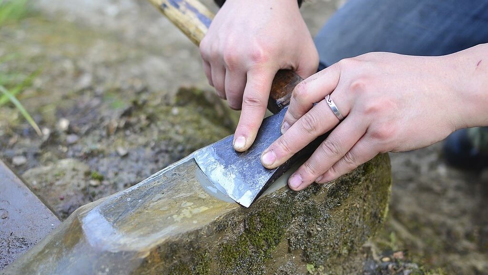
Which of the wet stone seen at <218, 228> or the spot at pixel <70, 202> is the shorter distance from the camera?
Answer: The wet stone seen at <218, 228>.
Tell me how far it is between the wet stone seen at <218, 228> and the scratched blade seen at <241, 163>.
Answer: About 2.3 inches.
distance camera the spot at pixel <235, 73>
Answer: About 22.2 inches.
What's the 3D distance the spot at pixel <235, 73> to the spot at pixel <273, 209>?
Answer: About 5.4 inches.
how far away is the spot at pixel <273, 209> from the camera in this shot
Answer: About 19.9 inches.
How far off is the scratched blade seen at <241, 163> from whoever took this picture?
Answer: About 19.8 inches.
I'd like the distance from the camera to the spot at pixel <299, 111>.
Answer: About 19.6 inches.
